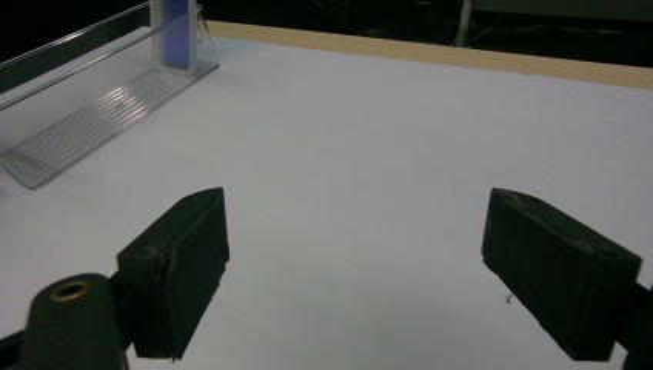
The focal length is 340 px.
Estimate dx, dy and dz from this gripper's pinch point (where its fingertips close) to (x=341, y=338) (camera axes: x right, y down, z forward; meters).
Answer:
(-0.001, 0.077, 0.070)

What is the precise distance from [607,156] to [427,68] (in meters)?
0.192

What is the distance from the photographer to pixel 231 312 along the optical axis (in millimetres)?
199

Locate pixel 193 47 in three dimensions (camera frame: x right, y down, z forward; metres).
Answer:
(-0.161, -0.167, 0.405)

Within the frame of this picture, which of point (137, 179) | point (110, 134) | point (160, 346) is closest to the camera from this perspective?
point (160, 346)

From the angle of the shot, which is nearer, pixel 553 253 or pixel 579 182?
pixel 553 253

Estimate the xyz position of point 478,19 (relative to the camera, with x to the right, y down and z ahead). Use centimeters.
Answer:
(74.5, -80.8, 162.6)

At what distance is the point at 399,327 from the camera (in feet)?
0.600

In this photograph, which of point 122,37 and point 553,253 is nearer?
point 553,253

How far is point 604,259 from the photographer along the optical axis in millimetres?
63

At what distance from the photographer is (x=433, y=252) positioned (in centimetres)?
21.3

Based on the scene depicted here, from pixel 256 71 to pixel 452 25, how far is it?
67.66 inches

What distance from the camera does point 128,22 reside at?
1.321ft

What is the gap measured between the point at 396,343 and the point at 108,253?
207 millimetres

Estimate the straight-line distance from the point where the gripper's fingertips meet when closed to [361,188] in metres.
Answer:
0.147

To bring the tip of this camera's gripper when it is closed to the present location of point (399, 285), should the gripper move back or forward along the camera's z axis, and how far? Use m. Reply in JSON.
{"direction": "forward", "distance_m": 0.087}

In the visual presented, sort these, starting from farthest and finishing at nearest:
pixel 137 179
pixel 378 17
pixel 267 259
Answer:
pixel 378 17, pixel 137 179, pixel 267 259

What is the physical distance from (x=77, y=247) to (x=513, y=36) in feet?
7.034

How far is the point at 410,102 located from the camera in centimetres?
33.0

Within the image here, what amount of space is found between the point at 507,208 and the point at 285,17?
5.724 ft

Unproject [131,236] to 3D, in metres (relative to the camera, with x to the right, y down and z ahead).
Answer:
(-0.145, 0.039, 0.249)

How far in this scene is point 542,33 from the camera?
1.790m

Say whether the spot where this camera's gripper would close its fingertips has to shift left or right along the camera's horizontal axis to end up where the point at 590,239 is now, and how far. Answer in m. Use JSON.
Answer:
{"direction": "right", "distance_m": 0.046}

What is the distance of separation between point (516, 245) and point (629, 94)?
0.326 m

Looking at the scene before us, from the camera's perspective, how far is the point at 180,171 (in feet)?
0.968

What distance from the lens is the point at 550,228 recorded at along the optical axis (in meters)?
0.075

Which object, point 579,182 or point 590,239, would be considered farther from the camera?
point 579,182
